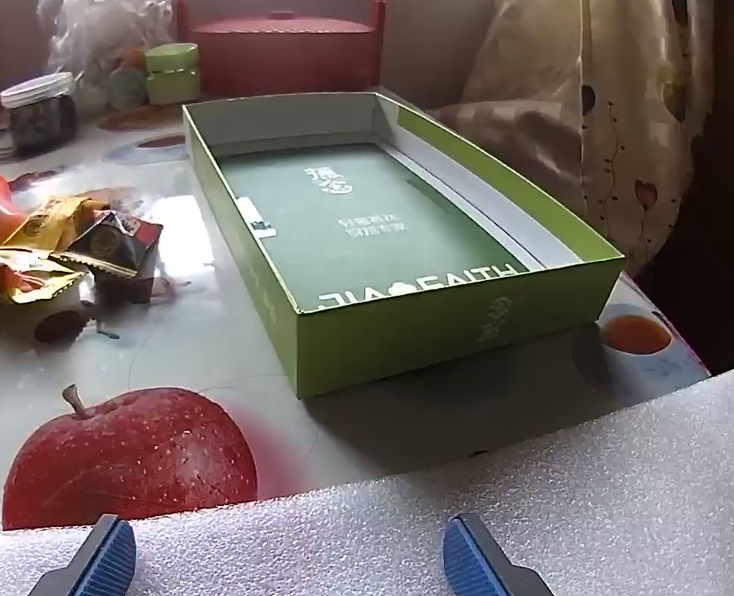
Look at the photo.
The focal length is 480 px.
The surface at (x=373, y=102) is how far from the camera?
Around 13.9 in.

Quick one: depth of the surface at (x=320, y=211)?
Around 9.9 in.

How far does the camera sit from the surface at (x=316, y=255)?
Around 8.5 in.

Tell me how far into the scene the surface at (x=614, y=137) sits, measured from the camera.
Around 22.3 in.

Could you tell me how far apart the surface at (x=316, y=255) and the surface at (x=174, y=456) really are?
Around 4.5 in.

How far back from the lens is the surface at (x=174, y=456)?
Around 5.1 in.

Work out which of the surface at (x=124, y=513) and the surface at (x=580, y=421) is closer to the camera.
The surface at (x=124, y=513).

